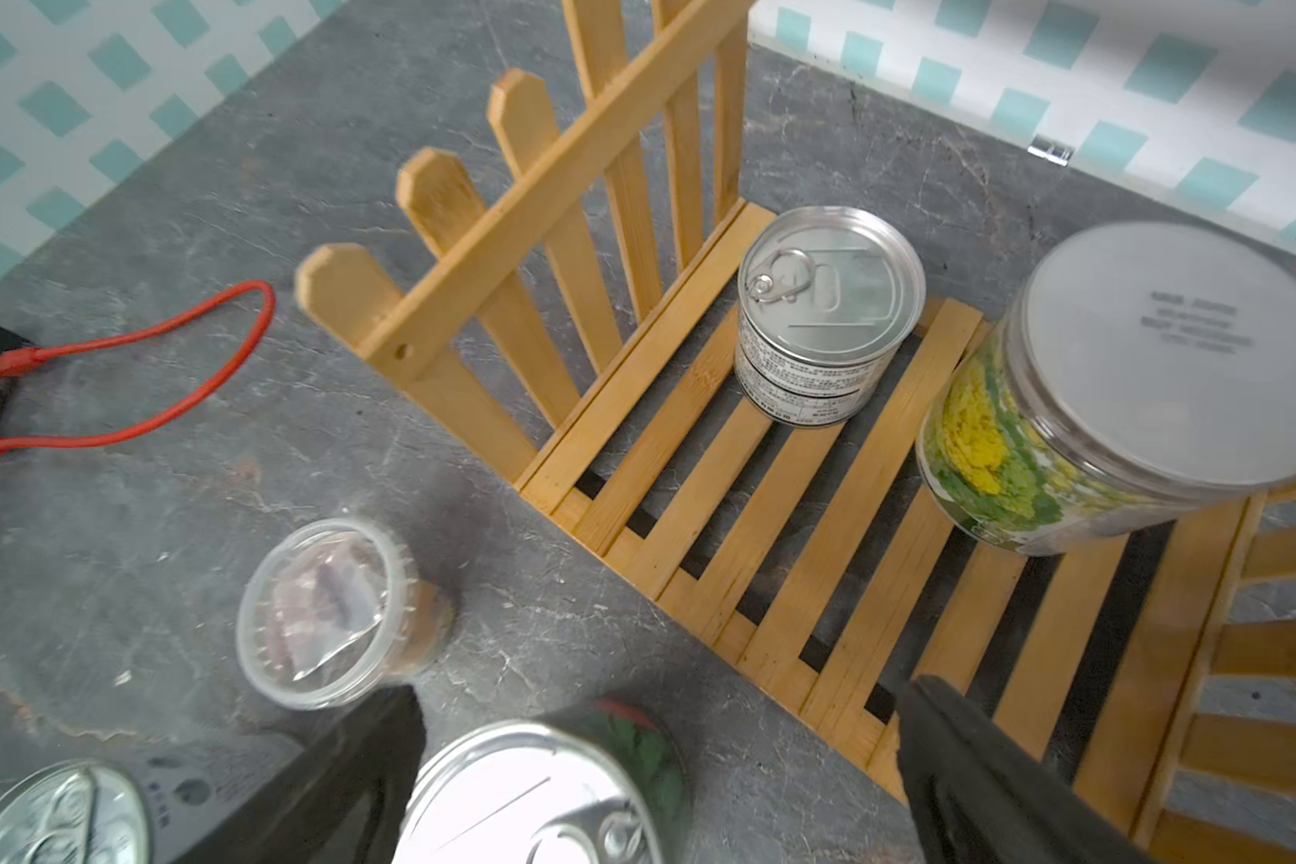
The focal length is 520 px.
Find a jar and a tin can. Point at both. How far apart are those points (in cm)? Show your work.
Jar: pixel (1155, 388), depth ~ 15.1 cm
Tin can: pixel (830, 269), depth ~ 22.4 cm
Gap in the image plane ~ 8.8 cm
Depth gap = 22.4 - 15.1 = 7.3 cm
Straight-line distance = sqrt(gap in the image plane**2 + depth gap**2) = sqrt(8.8**2 + 7.3**2) = 11.4 cm
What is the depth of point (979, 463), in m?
0.20
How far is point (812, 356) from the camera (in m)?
0.21
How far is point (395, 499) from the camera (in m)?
0.29
